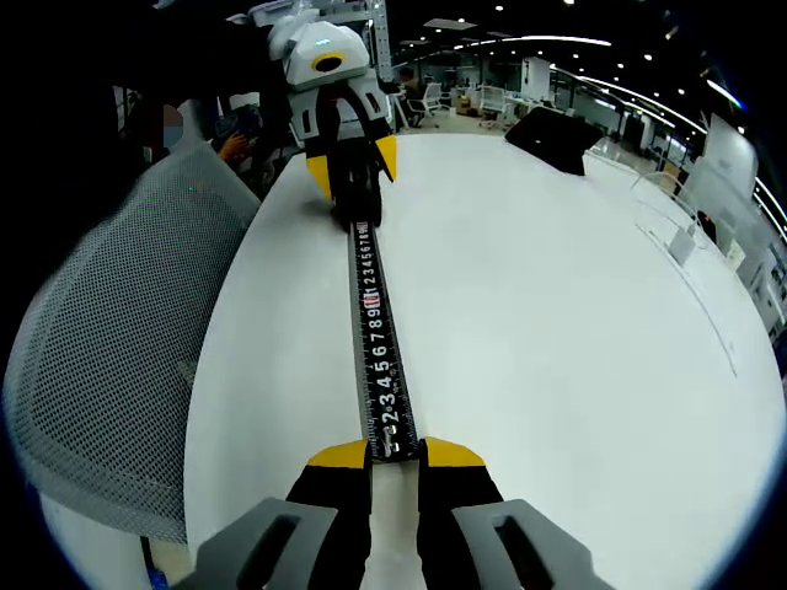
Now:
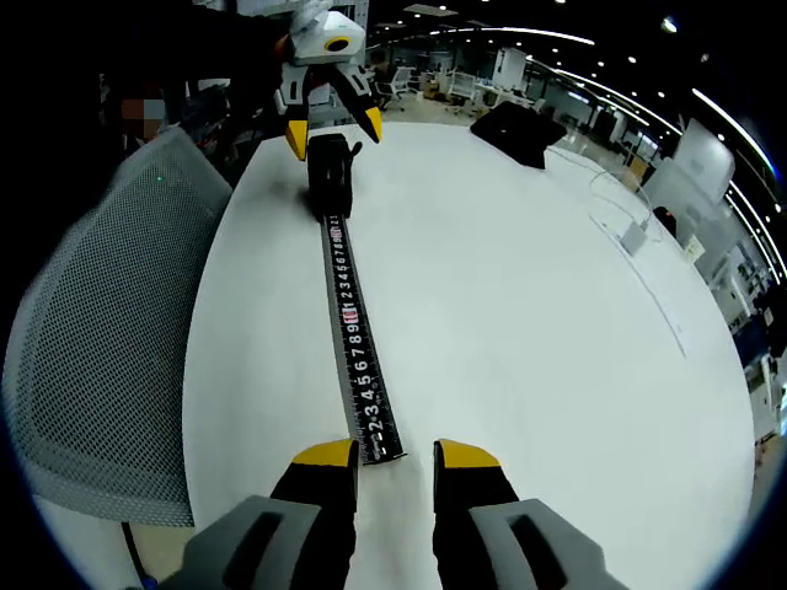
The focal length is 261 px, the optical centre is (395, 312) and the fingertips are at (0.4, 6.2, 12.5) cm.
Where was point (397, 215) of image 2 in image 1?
[431, 226]
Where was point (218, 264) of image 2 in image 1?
[239, 276]
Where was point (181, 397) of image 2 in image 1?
[188, 406]
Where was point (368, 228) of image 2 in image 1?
[400, 241]
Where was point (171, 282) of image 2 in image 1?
[190, 292]
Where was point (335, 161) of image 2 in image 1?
[358, 165]
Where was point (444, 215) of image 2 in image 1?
[482, 225]
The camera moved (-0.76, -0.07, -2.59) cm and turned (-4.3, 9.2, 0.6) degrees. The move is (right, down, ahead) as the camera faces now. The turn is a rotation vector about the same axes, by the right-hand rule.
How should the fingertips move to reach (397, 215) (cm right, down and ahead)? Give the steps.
Same point in image 1: (431, 226)
Lens distortion: too large to triangulate
Depth ≈ 27.3 cm
Right of the camera ≈ 0.3 cm
Down from the camera ≈ -10.7 cm
Offset = (right, down, depth) - fingertips = (0.3, -10.7, 27.3) - (0.4, 6.2, 12.5) = (-0.1, -16.9, 14.8) cm
If I closed now, would that point be between the fingertips? no
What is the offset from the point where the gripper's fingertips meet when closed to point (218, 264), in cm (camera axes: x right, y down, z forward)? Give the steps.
Same point in image 1: (239, 276)
Lens distortion: too large to triangulate
Depth ≈ 22.5 cm
Right of the camera ≈ -18.6 cm
Down from the camera ≈ -5.0 cm
Offset = (right, down, depth) - fingertips = (-18.6, -5.0, 22.5) - (0.4, 6.2, 12.5) = (-19.0, -11.2, 10.0) cm
If I closed now, would that point be between the fingertips? no
